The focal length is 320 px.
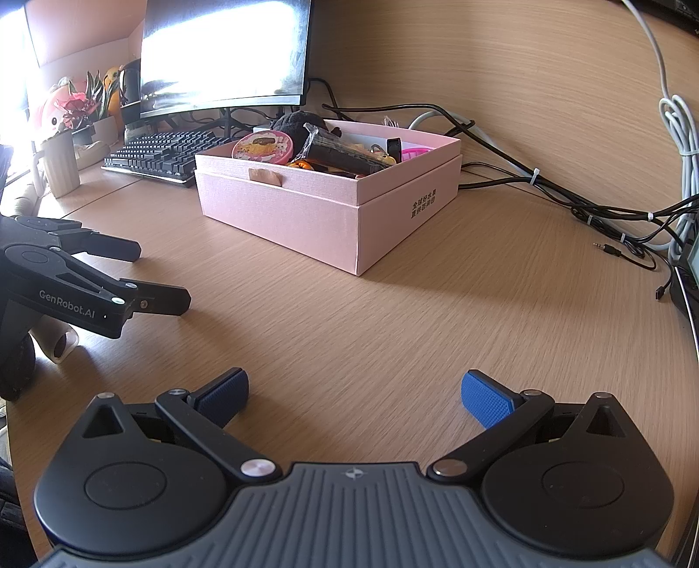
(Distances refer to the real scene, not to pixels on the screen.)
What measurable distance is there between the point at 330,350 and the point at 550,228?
0.890ft

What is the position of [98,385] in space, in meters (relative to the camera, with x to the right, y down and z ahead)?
(-0.151, 0.054, 0.144)

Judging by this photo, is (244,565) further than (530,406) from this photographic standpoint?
No

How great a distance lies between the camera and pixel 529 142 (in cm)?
34.1

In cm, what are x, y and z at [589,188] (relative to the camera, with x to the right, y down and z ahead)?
(29.0, -13.0, 31.1)

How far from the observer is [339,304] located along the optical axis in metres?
0.203

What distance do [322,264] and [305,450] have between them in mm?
141

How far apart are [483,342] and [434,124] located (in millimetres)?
353

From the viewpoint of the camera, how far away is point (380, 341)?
0.179m

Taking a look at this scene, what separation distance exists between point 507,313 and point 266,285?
16.3 centimetres

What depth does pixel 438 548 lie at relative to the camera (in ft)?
0.119

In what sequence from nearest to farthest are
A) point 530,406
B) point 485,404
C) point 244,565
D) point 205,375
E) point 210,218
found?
point 244,565 → point 530,406 → point 485,404 → point 205,375 → point 210,218

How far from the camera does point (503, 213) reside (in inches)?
12.57

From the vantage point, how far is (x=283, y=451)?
0.418ft

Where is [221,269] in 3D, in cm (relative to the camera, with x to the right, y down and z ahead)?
(-10.1, -1.9, 23.4)

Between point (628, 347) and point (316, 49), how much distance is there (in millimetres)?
635

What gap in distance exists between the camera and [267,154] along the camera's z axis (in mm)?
258

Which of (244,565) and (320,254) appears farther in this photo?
(320,254)

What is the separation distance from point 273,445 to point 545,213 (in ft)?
1.186

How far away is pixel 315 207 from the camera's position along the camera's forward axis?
0.700 feet

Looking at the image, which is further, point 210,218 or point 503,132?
point 503,132

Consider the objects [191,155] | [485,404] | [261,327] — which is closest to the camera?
[485,404]

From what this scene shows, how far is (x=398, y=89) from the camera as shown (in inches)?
16.83
